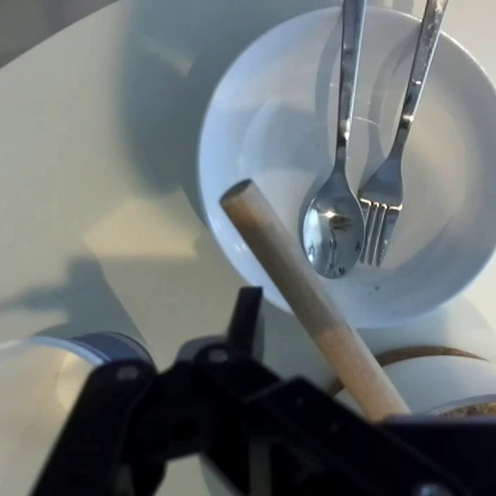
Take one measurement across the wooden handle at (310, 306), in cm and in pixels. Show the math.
Actual span ~ 1.2 cm
Endpoints: (296, 316), (327, 296)
Apparent span = sqrt((327 - 296)**2 + (316 - 296)**2) = 37 px
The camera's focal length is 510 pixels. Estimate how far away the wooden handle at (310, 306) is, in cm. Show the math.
Depth = focal length * actual span / apparent span = 510 * 1.2 / 37 = 16.5 cm
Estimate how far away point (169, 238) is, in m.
0.32
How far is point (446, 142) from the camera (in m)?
0.31
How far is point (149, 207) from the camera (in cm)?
31.7
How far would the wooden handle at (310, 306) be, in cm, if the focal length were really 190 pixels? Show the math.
Depth = focal length * actual span / apparent span = 190 * 1.2 / 37 = 6.2 cm
